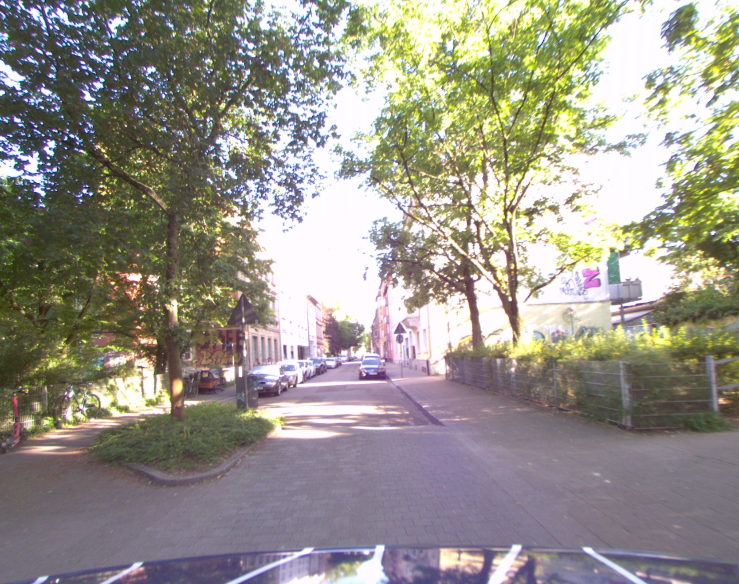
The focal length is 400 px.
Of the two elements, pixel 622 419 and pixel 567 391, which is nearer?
pixel 622 419

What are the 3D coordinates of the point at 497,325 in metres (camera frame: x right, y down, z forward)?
(7.75, 2.07, 24.13)

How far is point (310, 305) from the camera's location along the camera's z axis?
6210 centimetres

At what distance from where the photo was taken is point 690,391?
243 inches

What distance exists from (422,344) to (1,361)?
72.3ft

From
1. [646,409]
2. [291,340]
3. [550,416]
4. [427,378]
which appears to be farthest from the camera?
[291,340]

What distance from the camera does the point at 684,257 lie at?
2331cm

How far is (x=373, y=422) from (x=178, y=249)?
635 cm

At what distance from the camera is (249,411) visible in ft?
30.2

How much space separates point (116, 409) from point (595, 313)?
24.9 metres

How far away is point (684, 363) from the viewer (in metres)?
7.02

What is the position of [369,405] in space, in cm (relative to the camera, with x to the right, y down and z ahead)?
(2, 397, 1376)

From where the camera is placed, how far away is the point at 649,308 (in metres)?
26.6

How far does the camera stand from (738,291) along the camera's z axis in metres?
15.3

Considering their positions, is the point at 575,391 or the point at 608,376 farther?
the point at 575,391

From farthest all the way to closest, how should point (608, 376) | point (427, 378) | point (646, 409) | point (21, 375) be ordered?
point (427, 378)
point (21, 375)
point (608, 376)
point (646, 409)

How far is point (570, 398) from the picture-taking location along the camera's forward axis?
7923mm

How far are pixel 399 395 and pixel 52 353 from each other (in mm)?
12013

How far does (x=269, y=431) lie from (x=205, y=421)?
1229 millimetres

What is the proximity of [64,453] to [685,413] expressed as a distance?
38.1 ft

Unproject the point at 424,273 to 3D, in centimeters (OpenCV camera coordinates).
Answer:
(278, -86, 2029)

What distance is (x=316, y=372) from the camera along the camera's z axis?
3482cm

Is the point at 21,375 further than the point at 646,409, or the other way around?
the point at 21,375
